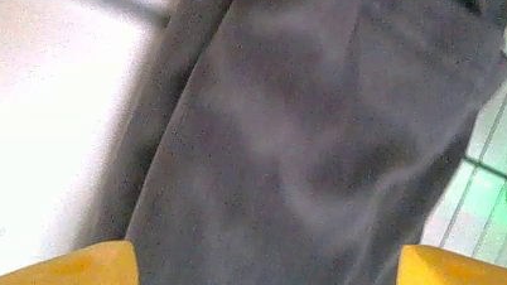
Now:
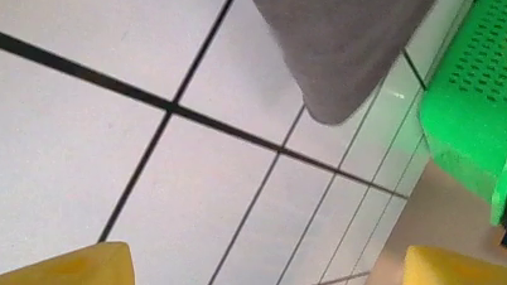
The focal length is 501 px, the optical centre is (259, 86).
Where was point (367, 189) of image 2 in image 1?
hidden
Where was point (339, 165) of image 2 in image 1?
hidden
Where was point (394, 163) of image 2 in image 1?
[488, 249]
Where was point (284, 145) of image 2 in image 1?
hidden
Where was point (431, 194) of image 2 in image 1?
out of view
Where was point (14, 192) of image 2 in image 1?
out of view
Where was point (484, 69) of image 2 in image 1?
out of view
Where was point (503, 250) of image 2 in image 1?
out of view
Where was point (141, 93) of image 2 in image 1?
out of view
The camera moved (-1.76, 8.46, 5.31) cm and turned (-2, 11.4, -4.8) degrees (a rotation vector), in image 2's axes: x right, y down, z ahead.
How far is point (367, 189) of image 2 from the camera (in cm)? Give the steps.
In image 1: hidden, so can't triangulate
Depth by eye ≈ 43.7 cm
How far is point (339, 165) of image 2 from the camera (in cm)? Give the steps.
In image 1: hidden, so can't triangulate
Depth by eye ≈ 35.2 cm
